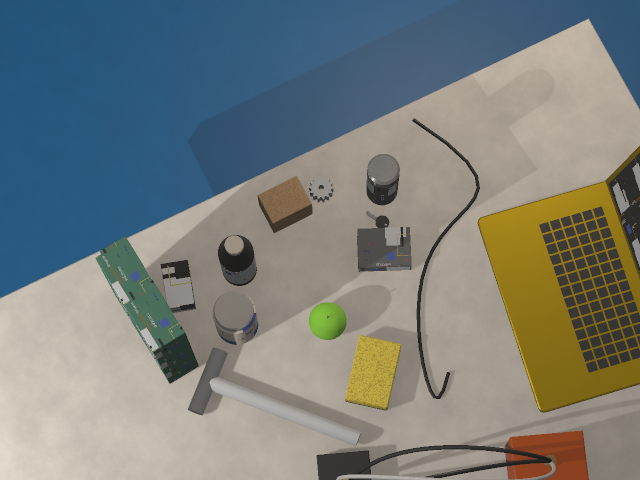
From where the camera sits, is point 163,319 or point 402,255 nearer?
point 163,319

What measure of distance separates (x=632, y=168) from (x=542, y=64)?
28.9 centimetres

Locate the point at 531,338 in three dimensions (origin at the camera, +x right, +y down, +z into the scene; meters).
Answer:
(0.350, 0.163, 3.117)

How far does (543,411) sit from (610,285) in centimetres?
24.1

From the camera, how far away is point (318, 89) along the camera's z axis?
13.655 ft

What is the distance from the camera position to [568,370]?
3.103 metres

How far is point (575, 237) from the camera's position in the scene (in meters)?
3.157

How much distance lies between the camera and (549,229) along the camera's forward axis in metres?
3.161

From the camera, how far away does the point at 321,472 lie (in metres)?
3.050

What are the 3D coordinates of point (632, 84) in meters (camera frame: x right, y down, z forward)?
(0.689, -0.343, 4.157)

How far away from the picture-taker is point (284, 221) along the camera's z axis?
3.139 metres

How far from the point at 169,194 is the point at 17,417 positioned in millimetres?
1088

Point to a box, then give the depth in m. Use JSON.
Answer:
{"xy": [178, 286], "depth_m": 3.119}

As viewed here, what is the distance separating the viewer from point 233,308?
3.028m

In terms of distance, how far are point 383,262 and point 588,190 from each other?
0.370m

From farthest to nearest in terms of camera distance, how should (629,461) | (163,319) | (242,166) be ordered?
(242,166) → (629,461) → (163,319)

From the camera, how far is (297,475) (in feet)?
10.097

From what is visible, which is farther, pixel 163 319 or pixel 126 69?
pixel 126 69
